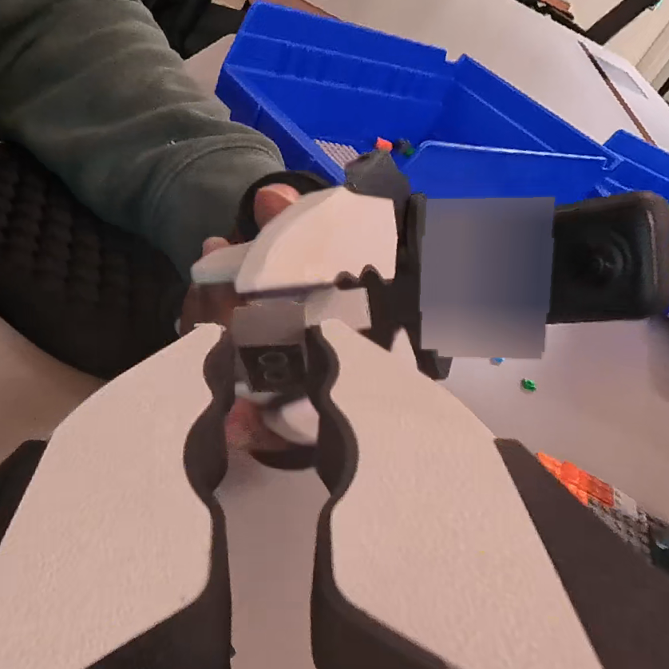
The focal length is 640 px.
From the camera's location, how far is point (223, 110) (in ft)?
1.23

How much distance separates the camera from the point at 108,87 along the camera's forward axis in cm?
35.4

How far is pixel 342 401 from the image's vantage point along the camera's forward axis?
10.3cm

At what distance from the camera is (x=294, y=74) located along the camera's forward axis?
1.911ft

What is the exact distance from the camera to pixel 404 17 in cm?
104.3

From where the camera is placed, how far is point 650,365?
0.58 m

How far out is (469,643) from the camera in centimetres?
6.7

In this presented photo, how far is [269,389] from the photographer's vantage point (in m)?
0.14

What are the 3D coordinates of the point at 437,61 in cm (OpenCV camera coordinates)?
(9.9, -27.3, 68.2)

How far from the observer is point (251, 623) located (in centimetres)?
23.7
